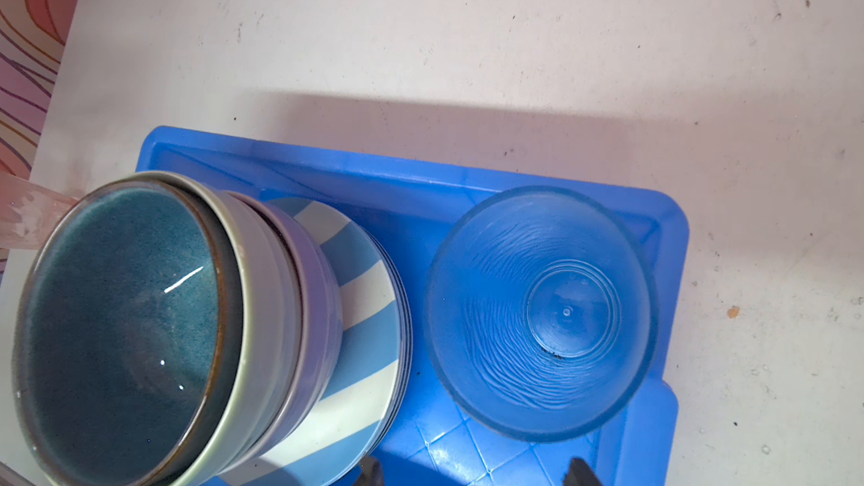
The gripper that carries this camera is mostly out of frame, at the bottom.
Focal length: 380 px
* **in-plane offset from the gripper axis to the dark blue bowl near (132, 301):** Left: 20.8 cm, down: 3.7 cm.
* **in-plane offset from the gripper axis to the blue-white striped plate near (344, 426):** Left: 8.7 cm, down: 12.3 cm.
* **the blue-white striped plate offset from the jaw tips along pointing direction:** 12.5 cm.
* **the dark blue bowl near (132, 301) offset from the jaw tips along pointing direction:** 14.0 cm.
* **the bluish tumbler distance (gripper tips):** 18.4 cm.
